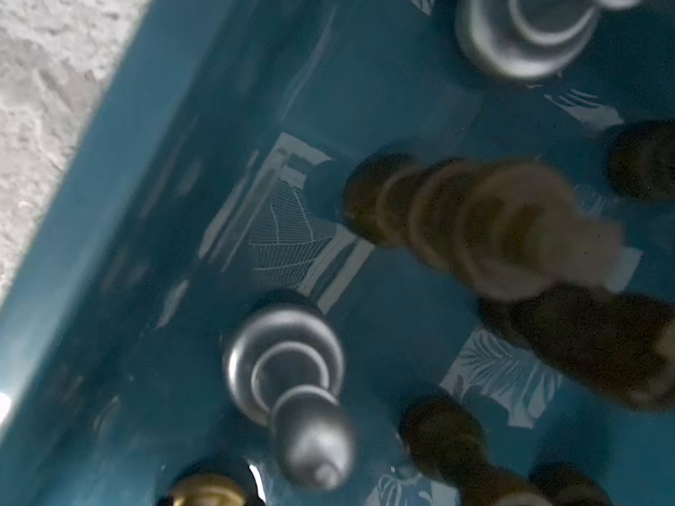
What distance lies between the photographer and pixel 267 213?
99mm

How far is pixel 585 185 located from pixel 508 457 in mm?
60

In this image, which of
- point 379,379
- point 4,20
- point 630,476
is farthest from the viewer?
point 630,476

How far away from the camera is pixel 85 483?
0.10 meters

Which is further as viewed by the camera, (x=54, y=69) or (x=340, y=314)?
(x=340, y=314)

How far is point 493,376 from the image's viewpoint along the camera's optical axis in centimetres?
12.1

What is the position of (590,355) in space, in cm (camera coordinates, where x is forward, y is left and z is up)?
(9.3, -4.0, -1.6)

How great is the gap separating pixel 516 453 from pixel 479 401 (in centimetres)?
1.6

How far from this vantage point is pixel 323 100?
99 mm

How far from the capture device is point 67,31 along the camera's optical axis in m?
0.09

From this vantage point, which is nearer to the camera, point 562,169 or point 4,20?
point 4,20

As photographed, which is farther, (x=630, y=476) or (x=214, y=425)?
(x=630, y=476)

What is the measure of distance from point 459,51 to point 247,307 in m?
0.07

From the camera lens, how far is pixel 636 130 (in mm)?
116

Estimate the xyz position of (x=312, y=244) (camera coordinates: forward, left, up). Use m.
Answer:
(0.103, 0.006, 0.002)

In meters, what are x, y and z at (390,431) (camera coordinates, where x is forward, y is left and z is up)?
(0.116, -0.011, -0.038)

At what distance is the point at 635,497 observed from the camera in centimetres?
13.4

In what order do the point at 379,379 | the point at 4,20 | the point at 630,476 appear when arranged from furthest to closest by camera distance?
the point at 630,476, the point at 379,379, the point at 4,20

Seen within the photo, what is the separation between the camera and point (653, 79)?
0.388 ft

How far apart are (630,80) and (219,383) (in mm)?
104

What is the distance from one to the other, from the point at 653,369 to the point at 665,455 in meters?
0.06

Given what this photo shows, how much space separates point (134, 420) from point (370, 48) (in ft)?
0.29

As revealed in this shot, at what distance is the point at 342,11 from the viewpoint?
9.7 cm
